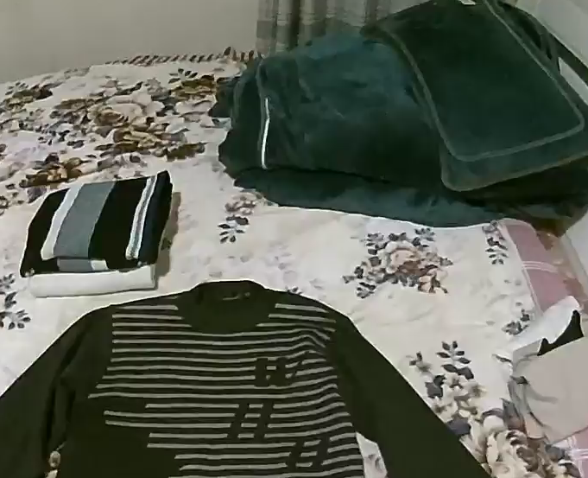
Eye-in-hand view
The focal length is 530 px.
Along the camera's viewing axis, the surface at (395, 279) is 102 cm out.
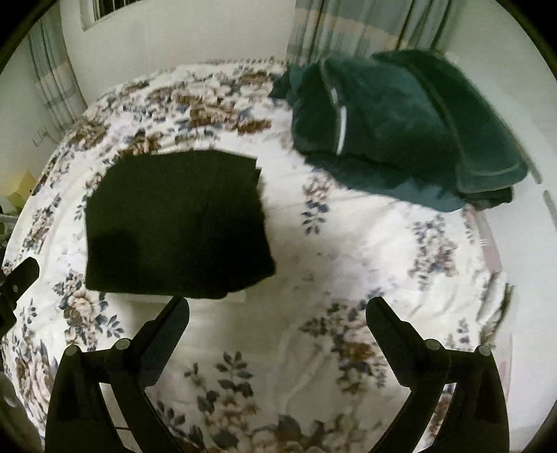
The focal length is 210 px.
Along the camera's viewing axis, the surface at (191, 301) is 33 cm out.
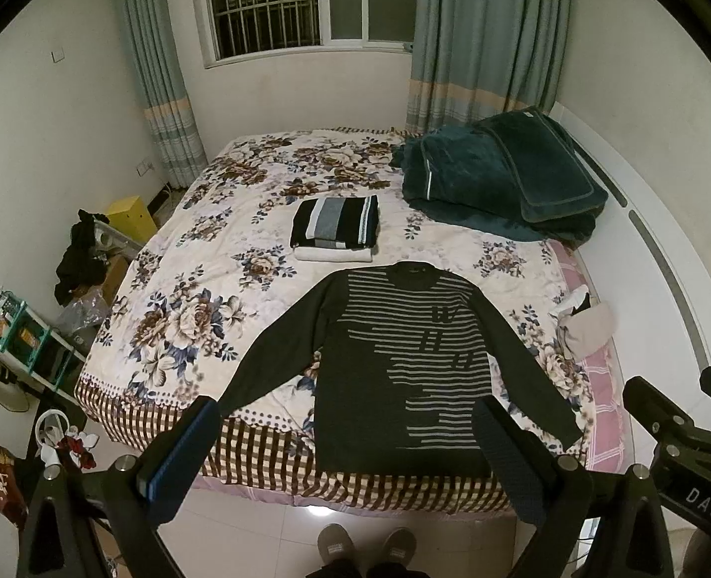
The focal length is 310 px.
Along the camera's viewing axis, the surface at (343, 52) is 142 cm out.
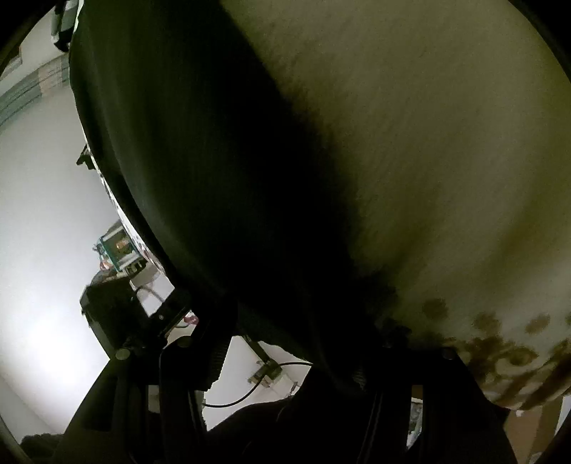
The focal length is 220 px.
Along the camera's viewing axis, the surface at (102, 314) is 15 cm out.
